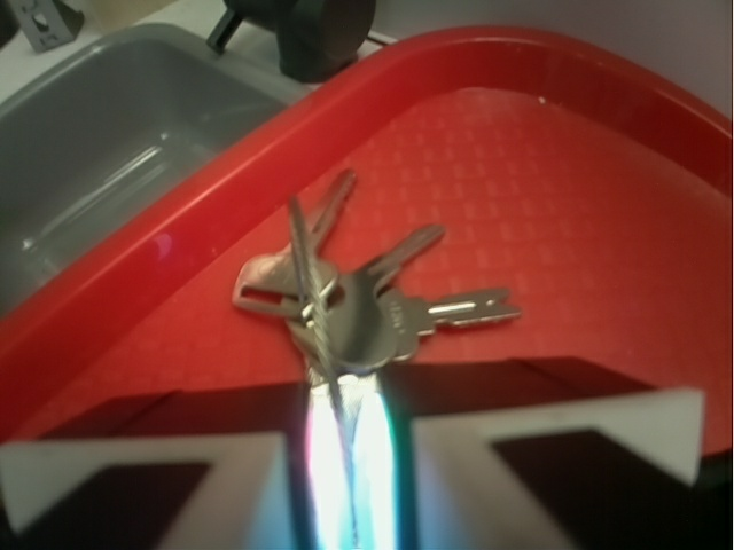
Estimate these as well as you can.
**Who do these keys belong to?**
I can't tell from the photo who owns the keys.

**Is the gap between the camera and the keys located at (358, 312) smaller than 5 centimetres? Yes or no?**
no

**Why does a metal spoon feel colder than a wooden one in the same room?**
Metal conducts heat away from your hand faster than wood does, so it feels colder even at the same temperature.

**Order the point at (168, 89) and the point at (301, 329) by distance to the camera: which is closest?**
the point at (301, 329)

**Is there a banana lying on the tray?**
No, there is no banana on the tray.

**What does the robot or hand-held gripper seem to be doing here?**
It seems to be picking up or putting down a bunch of keys on a red tray.

